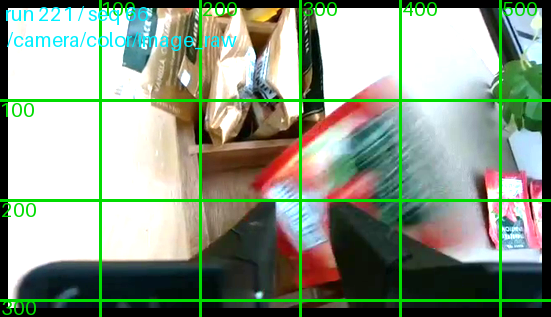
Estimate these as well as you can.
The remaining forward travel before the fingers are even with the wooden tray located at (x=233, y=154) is 1.5 in.
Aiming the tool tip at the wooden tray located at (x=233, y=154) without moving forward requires 1.3 in left and 0.3 in up.
